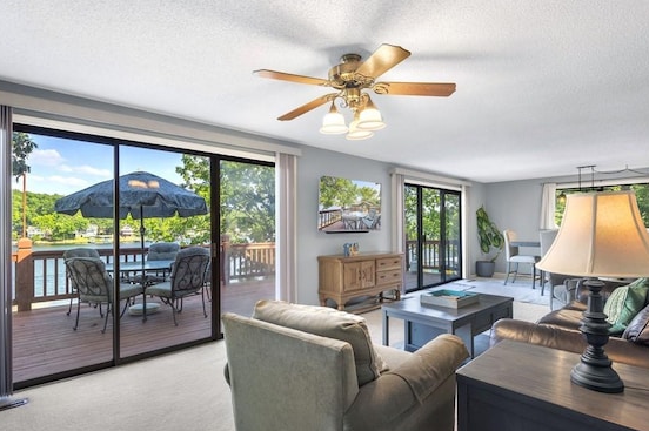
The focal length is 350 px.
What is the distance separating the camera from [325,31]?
187cm

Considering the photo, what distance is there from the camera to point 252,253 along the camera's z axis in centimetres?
417

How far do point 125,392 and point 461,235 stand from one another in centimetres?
685

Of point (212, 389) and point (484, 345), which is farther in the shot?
point (484, 345)

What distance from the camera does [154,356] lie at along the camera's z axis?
10.9 feet

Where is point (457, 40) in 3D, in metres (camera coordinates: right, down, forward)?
(0.76, -0.99, 1.94)

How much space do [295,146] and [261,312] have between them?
10.1ft

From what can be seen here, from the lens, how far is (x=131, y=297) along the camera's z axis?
3.49 metres

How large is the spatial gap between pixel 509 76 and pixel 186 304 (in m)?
3.84

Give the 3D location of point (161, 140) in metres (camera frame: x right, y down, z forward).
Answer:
(-1.54, -0.71, 3.43)

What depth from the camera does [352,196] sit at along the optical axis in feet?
16.6

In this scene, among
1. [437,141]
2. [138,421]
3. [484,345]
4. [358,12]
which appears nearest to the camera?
[358,12]

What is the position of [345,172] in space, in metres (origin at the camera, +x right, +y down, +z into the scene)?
(0.31, -0.63, 5.04)

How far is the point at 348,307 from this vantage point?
4890mm

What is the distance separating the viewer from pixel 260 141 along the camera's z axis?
13.1 feet

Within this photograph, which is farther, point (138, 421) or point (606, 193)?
point (138, 421)

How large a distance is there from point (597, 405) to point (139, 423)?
7.89ft

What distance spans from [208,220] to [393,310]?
215 cm

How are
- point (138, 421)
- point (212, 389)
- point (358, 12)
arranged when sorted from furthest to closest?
point (212, 389) > point (138, 421) > point (358, 12)

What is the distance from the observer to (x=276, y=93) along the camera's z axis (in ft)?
9.11

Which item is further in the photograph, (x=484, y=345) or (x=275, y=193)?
(x=275, y=193)

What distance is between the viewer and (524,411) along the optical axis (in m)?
1.19

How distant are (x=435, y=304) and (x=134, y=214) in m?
2.92
